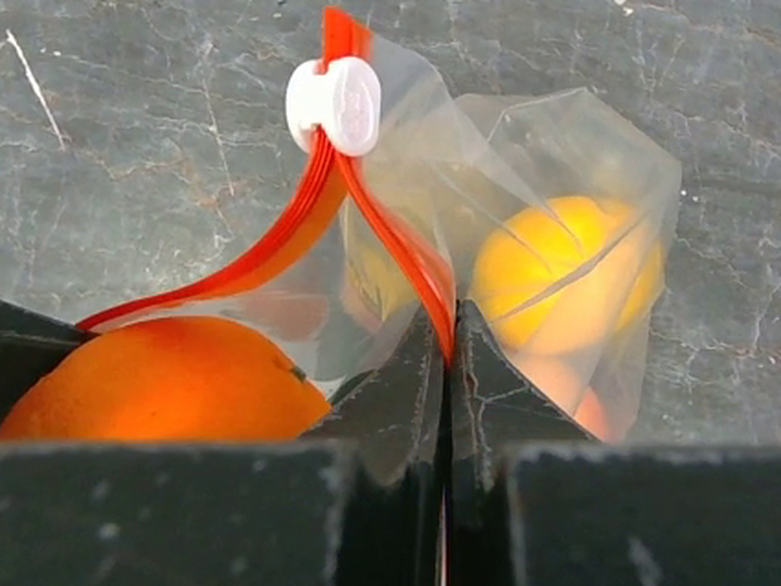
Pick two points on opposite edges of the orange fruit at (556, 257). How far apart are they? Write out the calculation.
Real size ≈ 7.8 cm
Opposite edges: (524, 209), (607, 334)
Size in pixels = √((607 − 524)² + (334 − 209)²) = 150 px
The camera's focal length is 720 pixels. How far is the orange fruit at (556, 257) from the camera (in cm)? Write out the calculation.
Distance = focal length × real size ÷ size in pixels = 720 × 7.8 ÷ 150 = 37.4 cm
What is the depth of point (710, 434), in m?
0.38
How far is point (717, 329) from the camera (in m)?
0.39
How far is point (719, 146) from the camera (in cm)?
39.2
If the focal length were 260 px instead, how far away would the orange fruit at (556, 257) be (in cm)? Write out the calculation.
Distance = focal length × real size ÷ size in pixels = 260 × 7.8 ÷ 150 = 13.5 cm
